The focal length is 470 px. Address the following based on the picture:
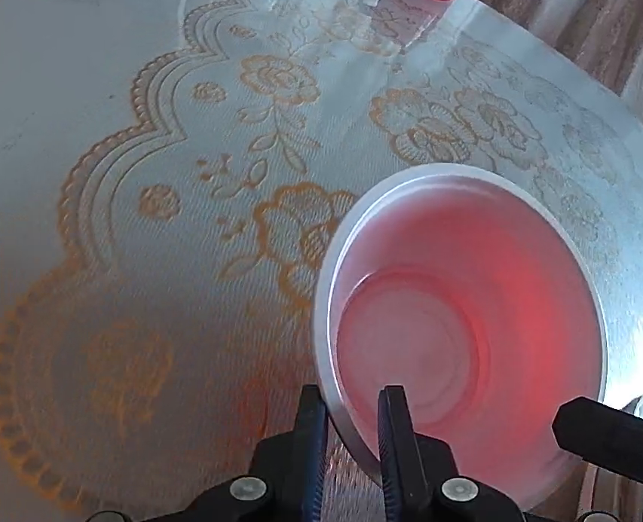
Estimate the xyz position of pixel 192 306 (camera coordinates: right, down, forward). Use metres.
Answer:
(-0.054, 0.019, 0.187)

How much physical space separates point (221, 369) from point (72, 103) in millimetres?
168

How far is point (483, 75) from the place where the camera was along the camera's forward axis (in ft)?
1.48

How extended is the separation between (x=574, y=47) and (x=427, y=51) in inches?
56.38

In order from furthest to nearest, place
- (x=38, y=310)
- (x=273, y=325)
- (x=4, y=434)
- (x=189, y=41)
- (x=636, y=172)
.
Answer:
1. (x=636, y=172)
2. (x=189, y=41)
3. (x=273, y=325)
4. (x=38, y=310)
5. (x=4, y=434)

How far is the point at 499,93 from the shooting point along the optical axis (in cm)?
43.9

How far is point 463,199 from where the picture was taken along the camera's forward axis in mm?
169

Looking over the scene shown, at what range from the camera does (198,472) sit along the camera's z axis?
0.15 metres

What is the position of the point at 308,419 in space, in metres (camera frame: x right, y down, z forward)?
(-0.003, 0.037, 0.104)

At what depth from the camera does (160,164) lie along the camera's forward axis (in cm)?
22.0

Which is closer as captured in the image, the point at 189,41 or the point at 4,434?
the point at 4,434

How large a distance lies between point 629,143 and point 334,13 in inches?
19.85

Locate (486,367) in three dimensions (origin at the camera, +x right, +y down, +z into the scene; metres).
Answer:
(0.070, 0.045, 0.185)

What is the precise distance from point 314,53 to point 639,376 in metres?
0.35

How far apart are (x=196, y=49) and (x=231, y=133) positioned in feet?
0.28

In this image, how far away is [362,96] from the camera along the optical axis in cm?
32.5

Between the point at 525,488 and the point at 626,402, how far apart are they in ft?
0.62

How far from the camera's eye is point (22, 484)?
122mm

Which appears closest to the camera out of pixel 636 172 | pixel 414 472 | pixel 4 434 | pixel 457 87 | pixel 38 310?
pixel 414 472

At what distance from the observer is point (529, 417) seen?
0.17m

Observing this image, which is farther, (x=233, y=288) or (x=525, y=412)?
(x=233, y=288)

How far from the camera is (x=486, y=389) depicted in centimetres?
18.1

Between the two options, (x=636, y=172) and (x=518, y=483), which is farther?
(x=636, y=172)
